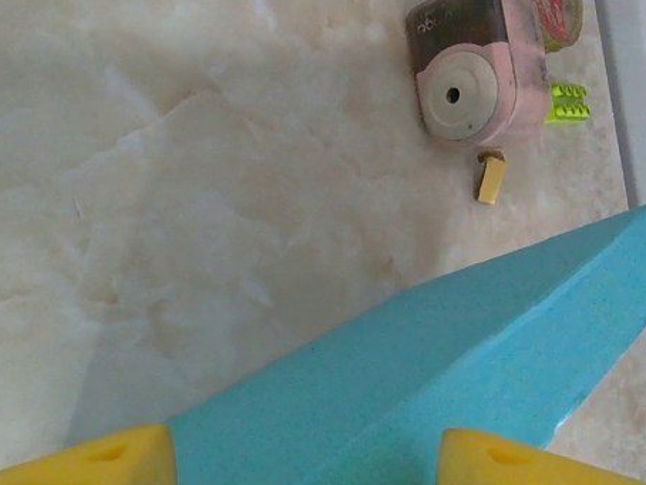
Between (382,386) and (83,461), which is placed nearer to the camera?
(83,461)

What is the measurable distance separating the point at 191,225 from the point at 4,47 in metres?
0.09

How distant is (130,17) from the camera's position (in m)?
0.21

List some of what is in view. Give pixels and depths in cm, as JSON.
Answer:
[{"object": "teal wall", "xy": [468, 360], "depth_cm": 12.2}]

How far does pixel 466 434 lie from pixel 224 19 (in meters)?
0.21

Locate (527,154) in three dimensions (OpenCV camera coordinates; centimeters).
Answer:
(15.2, -6.6, 42.4)

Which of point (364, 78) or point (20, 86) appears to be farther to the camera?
point (364, 78)

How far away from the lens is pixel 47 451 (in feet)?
0.57

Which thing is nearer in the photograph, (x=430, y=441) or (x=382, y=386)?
(x=430, y=441)

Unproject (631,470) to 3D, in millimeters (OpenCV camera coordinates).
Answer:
(272, 201, 496)

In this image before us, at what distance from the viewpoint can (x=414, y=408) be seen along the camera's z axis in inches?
4.23

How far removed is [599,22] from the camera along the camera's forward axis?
63.2 cm

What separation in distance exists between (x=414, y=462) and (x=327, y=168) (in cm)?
19.2

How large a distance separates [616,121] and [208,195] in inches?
21.44

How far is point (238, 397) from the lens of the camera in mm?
188

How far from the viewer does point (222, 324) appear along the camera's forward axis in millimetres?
224

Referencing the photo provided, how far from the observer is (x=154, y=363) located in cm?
20.2

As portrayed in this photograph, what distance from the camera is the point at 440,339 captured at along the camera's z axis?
148mm
